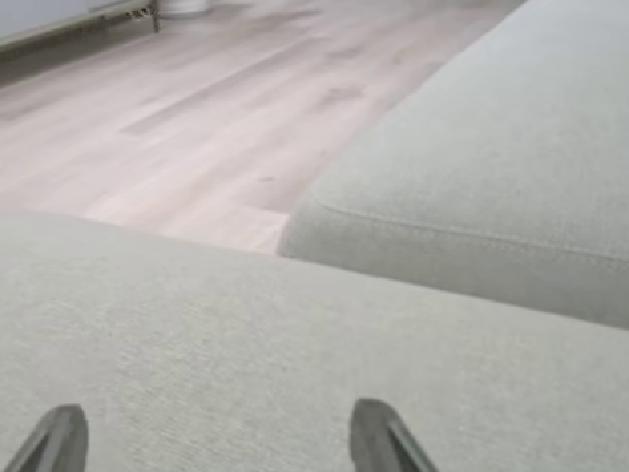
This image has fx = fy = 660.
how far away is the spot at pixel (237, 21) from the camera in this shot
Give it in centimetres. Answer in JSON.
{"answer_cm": 326}
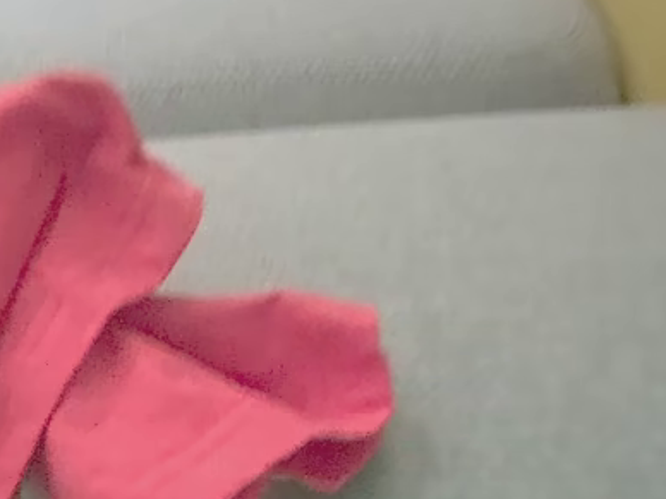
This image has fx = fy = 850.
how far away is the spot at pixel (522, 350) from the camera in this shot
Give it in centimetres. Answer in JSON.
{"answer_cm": 25}
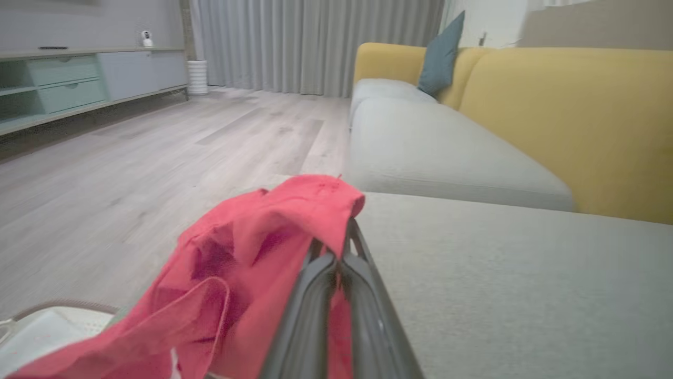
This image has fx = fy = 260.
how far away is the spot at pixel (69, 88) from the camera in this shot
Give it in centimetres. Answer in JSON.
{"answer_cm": 148}
